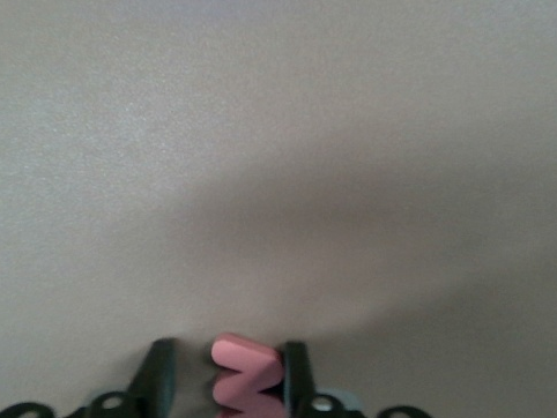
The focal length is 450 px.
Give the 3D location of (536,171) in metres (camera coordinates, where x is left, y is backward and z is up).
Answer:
(-0.089, -0.156, 0.013)

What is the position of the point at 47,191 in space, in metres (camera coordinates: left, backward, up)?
(0.081, -0.153, 0.006)

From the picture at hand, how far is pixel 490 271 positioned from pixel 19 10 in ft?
0.611

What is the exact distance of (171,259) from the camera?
156mm

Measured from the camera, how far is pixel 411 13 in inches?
5.96

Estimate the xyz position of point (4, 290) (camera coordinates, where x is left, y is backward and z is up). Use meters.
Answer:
(0.098, -0.155, -0.029)

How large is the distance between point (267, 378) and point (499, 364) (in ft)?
0.271

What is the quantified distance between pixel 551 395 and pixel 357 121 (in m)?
0.120

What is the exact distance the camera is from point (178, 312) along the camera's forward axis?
157 mm

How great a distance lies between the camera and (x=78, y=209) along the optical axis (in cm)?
15.3

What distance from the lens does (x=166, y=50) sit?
150 millimetres

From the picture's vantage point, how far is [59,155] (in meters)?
0.152

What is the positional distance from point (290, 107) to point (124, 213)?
0.068m

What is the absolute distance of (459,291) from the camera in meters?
0.159

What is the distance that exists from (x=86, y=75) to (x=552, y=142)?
162mm

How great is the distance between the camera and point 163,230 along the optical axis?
0.155m

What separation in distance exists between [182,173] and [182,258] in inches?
1.16

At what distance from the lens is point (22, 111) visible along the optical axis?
0.150 meters
